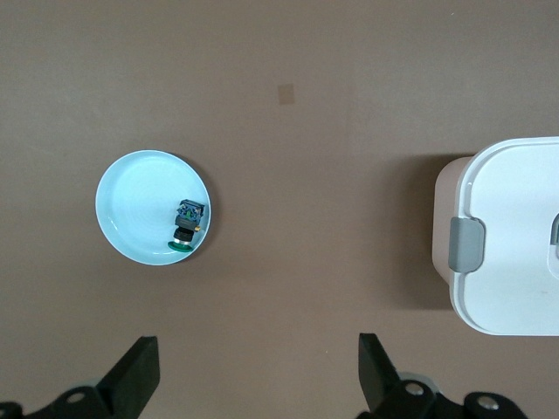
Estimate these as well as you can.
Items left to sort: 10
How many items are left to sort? There are 10 items left to sort.
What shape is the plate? The plate is round.
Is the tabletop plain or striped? Plain
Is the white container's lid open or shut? The lid is shut.
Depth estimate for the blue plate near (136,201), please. 54.9 cm from the camera.
